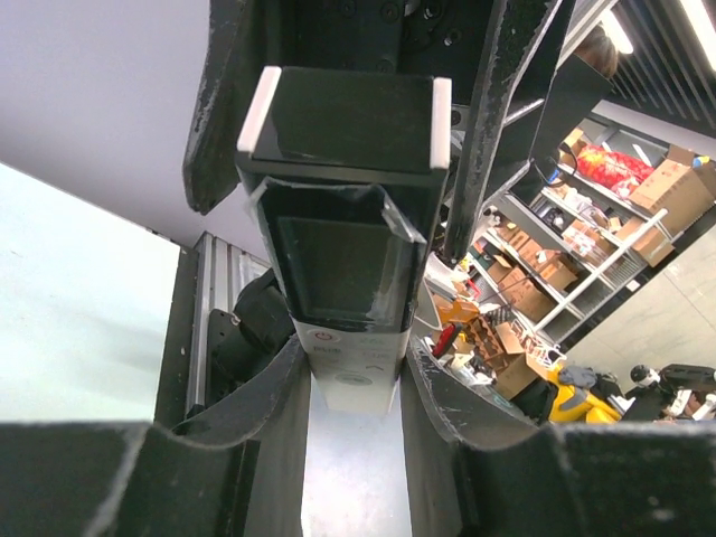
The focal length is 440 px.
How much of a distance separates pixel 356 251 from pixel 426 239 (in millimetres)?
12

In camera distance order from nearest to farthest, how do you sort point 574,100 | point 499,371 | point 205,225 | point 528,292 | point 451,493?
point 451,493
point 205,225
point 574,100
point 499,371
point 528,292

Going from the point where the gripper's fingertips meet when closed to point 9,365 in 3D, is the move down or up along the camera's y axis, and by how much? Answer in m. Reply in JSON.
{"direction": "down", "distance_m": 0.063}

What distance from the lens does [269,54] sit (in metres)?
0.138

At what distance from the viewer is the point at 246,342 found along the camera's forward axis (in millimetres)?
511

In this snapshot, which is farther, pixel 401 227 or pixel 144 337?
pixel 144 337

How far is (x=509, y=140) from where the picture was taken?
0.512 ft

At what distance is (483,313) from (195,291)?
3.579 metres

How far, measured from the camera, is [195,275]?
0.664m

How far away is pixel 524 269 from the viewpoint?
4249mm

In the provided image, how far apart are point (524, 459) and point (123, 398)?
0.467 meters

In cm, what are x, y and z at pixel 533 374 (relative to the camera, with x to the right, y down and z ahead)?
(138.1, 82.7, 351.2)

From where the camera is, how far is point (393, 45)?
156 millimetres

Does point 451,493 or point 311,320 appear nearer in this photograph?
point 451,493

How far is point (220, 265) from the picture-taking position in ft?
2.367

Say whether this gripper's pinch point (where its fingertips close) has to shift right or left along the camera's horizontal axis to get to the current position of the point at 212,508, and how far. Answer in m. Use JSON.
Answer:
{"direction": "left", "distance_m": 0.017}

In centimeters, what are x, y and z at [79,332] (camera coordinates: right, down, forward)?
(-29.1, 6.3, 44.6)

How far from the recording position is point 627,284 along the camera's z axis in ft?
12.832

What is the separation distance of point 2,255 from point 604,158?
15.161ft

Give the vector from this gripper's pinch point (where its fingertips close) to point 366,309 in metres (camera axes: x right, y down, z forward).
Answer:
(0.003, -0.010, -0.055)

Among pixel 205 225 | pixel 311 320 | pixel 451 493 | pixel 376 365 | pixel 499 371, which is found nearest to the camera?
pixel 451 493

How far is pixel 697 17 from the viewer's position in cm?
284.5

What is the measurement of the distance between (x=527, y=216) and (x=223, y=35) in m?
0.960

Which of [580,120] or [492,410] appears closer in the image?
[492,410]

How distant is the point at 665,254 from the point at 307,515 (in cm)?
430.1

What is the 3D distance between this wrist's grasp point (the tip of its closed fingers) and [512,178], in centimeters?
7.7

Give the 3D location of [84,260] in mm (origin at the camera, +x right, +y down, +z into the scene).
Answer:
(-339, -14, 528)
